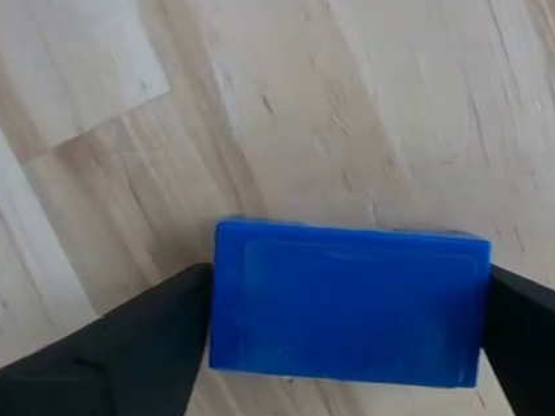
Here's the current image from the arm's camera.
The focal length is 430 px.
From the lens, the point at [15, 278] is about 3.9 in away.
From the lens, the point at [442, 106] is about 3.4 in away.
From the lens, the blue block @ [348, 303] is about 3.4 in away.
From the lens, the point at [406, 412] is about 3.8 in away.
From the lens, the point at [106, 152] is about 3.7 in away.
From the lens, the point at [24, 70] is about 3.7 in away.
